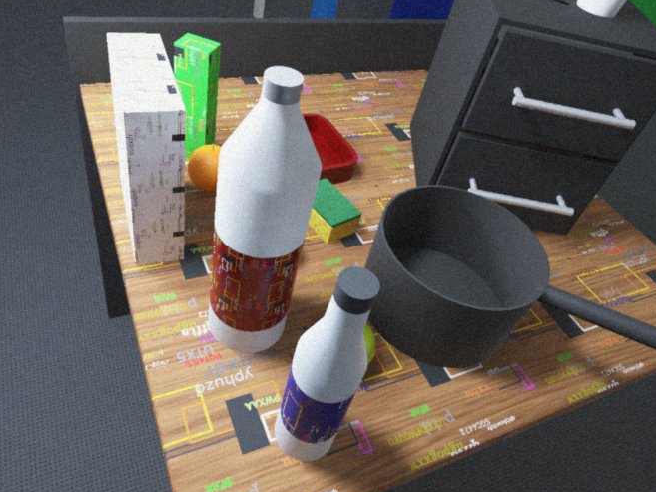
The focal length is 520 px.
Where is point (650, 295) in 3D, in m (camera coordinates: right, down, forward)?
(0.475, 0.073, 0.775)

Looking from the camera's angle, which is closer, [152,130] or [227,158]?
[227,158]

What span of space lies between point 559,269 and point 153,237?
0.577 meters

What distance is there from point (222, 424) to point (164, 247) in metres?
0.224

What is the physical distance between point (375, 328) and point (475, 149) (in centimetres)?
29.3

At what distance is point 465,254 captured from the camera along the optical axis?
2.386 feet

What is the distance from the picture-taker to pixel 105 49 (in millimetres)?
848

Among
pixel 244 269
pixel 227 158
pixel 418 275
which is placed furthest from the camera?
pixel 418 275

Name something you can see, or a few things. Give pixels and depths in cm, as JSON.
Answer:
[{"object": "bottle", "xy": [327, 369], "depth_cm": 39.9}, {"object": "box", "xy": [198, 88], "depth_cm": 69.8}, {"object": "sponge", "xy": [332, 213], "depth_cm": 70.5}, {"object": "pot", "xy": [479, 272], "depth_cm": 72.4}]

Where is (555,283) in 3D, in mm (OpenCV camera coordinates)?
(327, 54, 752)

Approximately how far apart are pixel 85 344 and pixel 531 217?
1.073 metres

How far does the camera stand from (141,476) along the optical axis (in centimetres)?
109.9

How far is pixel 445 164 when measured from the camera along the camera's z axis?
2.458 ft

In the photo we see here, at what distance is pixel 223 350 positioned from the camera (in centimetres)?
56.7

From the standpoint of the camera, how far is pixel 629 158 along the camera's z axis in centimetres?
253.1

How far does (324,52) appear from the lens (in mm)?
1034

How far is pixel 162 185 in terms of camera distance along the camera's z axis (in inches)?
21.62

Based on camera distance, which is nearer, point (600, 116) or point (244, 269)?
point (244, 269)
